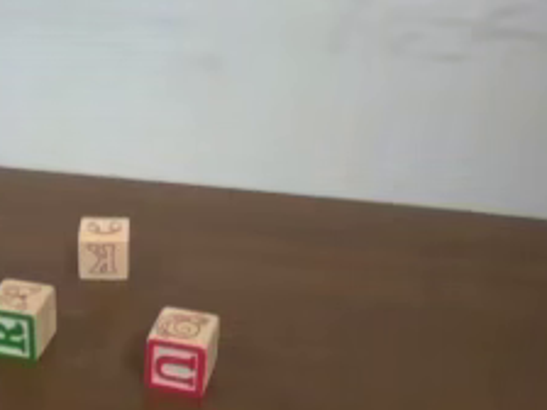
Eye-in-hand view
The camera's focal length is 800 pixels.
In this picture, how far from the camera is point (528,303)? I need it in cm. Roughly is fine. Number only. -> 51
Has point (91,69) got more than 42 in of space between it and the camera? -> No.
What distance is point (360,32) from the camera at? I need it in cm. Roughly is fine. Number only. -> 59
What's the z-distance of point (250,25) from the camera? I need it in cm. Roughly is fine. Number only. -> 59
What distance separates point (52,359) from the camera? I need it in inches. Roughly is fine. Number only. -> 16
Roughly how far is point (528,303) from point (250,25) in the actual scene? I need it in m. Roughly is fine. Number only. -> 0.27
